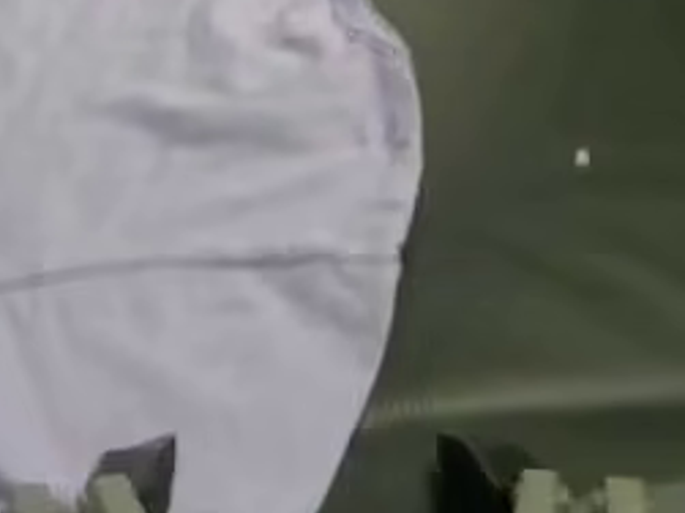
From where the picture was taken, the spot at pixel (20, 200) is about 30.7 cm away.
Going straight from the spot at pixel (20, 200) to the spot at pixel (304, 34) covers 13.3 cm.
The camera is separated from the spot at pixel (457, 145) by 32.4 cm.
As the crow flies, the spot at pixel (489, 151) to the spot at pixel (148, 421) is 15.3 cm.
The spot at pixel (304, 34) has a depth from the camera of 36.6 cm.
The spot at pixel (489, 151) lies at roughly 32.1 cm from the camera.
